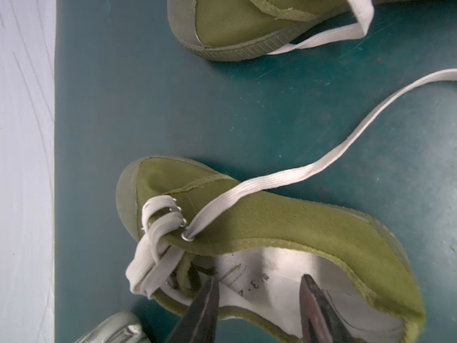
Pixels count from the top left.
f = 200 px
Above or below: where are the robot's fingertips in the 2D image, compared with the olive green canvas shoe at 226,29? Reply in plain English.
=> The robot's fingertips appear below the olive green canvas shoe at 226,29 in the 2D image.
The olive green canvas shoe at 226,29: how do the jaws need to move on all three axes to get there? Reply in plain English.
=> Along the gripper's own axes, the olive green canvas shoe at 226,29 is offset from the fingertips by 24 millimetres to the left, 110 millimetres up and 116 millimetres forward.
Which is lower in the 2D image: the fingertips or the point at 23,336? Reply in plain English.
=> In the 2D image, the point at 23,336 appears lower than the fingertips.
